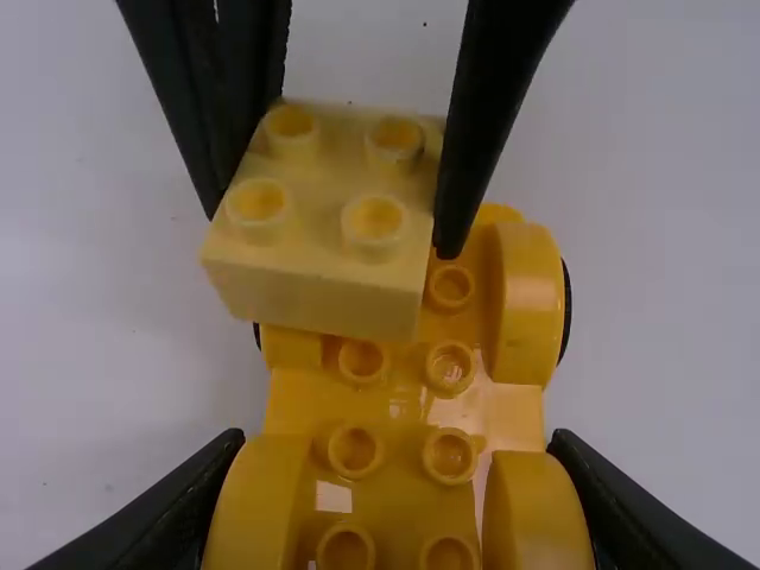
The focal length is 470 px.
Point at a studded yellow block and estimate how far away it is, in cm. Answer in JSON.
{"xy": [317, 244], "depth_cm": 6.9}
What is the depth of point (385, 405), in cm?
8.5
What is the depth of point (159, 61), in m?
0.06
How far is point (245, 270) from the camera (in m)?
0.07
